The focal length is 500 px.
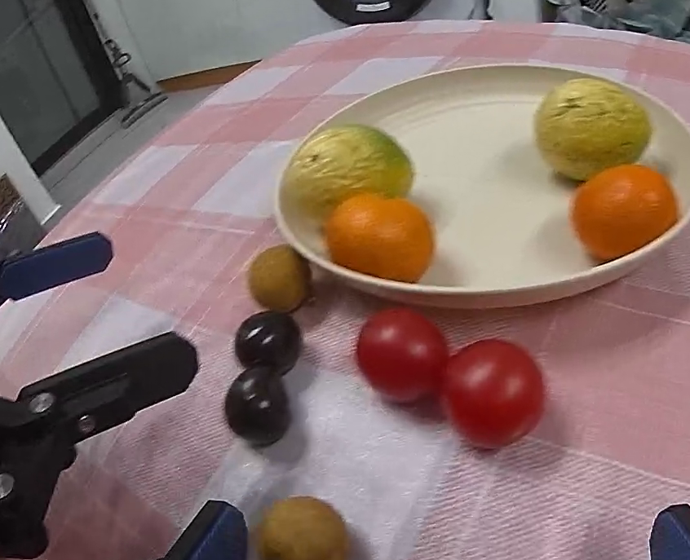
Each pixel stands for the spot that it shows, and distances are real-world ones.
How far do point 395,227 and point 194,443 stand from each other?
110mm

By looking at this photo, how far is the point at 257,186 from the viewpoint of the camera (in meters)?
0.304

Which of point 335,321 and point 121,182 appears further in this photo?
point 121,182

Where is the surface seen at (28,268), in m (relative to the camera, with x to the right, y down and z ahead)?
(-0.143, -0.012, 0.193)

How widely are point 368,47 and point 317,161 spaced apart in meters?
0.315

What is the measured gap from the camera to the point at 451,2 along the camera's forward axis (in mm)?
1218

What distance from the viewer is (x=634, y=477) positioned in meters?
0.117

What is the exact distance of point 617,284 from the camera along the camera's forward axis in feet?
0.555

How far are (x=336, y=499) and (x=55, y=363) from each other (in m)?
0.201

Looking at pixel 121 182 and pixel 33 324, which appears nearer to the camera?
pixel 33 324

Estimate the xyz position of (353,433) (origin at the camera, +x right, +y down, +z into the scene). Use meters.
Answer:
(0.002, 0.050, 0.160)

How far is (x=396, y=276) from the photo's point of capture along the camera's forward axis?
0.586 ft

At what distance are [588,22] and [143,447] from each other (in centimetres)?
148.1

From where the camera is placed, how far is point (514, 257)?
19.0 centimetres

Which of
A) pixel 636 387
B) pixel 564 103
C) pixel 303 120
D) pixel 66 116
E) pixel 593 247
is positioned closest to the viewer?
pixel 636 387

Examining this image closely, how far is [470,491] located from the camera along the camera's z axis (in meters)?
0.132

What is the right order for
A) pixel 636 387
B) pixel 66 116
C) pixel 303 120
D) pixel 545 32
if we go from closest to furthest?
1. pixel 636 387
2. pixel 303 120
3. pixel 545 32
4. pixel 66 116

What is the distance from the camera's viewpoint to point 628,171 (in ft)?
0.512

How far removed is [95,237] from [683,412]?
0.809ft

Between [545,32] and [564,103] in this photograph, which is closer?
[564,103]

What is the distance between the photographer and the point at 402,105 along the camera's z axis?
290 millimetres

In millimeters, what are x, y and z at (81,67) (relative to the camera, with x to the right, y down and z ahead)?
(-1309, -1070, 2034)

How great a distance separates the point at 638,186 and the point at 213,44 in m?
2.163
